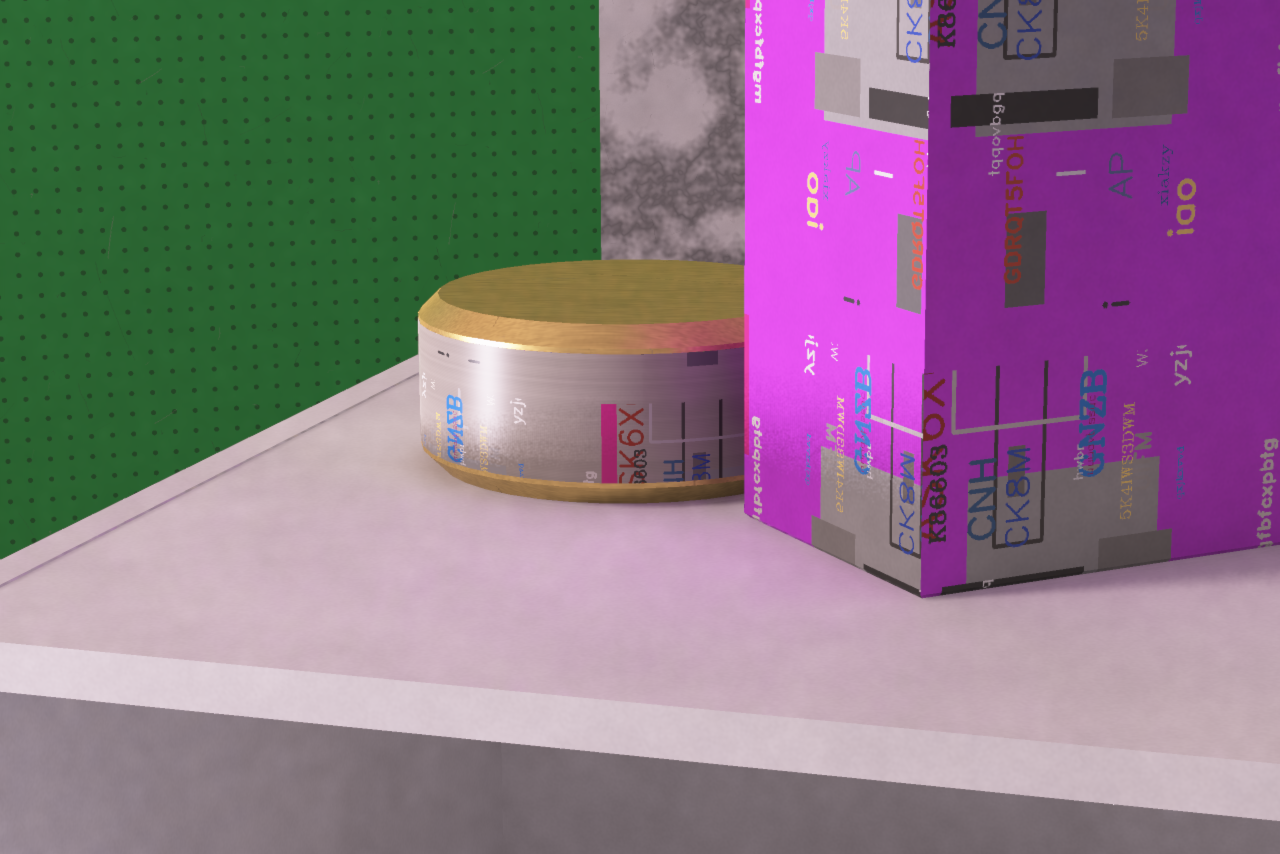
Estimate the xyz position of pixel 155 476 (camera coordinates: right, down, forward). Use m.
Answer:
(-0.558, 0.057, 3.166)

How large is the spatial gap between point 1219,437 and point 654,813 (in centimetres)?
26.7

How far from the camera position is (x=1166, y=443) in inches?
18.83

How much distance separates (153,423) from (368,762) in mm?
2567

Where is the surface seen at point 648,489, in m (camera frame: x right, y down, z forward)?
(0.002, 0.012, 0.523)

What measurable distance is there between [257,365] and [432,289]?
0.22m

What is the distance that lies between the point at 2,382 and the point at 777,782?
8.276 ft

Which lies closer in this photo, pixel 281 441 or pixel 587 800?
pixel 281 441

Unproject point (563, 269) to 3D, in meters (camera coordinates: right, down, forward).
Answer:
(-0.016, -0.033, 0.582)

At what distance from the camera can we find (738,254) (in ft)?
8.80

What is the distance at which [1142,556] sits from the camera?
48.1cm

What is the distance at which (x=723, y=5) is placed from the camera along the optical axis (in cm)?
263.0

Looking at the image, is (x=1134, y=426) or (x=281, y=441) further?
(x=281, y=441)

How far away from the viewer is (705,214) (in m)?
2.67

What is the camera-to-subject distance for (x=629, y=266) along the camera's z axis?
58.6cm

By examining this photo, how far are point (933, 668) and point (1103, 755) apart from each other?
0.138 ft

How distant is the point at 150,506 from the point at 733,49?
2.15 meters

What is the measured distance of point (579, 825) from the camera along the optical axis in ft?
2.36

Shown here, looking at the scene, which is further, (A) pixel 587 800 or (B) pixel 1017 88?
(A) pixel 587 800

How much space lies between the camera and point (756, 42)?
494 mm

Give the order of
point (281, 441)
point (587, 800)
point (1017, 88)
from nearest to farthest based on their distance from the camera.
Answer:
point (1017, 88) → point (281, 441) → point (587, 800)

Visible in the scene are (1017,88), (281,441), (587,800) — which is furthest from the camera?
(587,800)

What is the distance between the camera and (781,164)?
490 millimetres
